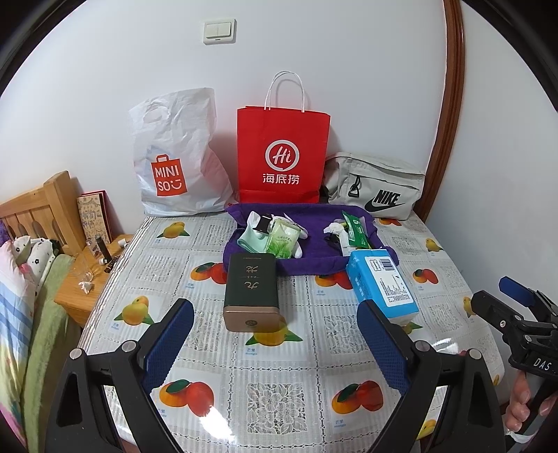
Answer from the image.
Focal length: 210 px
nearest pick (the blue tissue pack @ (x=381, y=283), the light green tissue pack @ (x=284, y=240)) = blue tissue pack
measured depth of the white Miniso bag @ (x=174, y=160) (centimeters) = 41.3
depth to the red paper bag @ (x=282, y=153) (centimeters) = 50.6
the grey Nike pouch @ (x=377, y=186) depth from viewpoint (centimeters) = 55.3
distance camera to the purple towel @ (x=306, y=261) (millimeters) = 401
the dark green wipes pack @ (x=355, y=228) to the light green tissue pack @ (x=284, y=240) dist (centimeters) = 19.0
